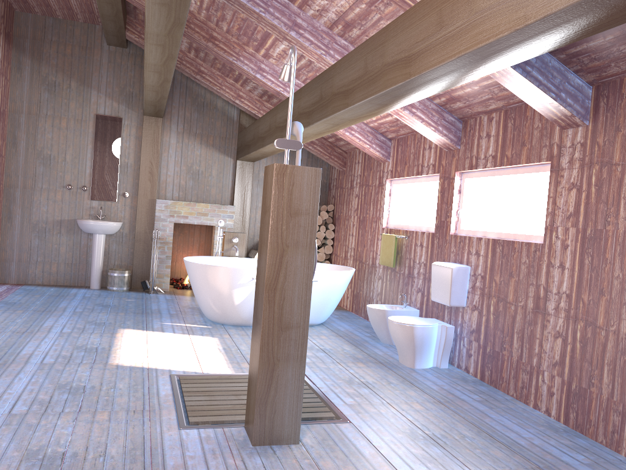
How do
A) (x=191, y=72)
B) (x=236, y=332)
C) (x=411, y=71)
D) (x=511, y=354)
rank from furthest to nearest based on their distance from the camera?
(x=191, y=72)
(x=236, y=332)
(x=511, y=354)
(x=411, y=71)

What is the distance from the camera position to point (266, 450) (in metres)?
2.80

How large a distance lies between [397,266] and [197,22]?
134 inches

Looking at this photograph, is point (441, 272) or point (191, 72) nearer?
point (441, 272)

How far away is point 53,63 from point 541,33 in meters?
7.06

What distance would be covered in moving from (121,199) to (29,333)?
3265 millimetres

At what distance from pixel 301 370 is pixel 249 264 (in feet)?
12.8

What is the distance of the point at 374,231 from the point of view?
6758 millimetres

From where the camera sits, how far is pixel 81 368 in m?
3.90

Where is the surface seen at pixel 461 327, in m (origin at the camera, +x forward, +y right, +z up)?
(4.77, 1.30, -0.81)

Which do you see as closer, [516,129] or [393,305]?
[516,129]

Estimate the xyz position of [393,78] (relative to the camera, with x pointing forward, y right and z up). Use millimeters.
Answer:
(3053, 453, 880)

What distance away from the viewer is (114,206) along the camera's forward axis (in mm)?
7691

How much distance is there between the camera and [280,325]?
2839 mm

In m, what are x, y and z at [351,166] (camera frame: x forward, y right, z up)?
(7.69, 0.55, 0.98)

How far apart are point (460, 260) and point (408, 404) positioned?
162cm

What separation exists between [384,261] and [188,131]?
367 centimetres

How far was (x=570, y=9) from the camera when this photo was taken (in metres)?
1.82

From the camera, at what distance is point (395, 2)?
10.8ft

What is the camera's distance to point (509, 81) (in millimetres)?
3485

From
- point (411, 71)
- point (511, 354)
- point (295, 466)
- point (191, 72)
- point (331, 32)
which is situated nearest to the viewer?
point (295, 466)

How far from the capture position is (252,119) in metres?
8.12

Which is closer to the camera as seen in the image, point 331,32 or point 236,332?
point 331,32
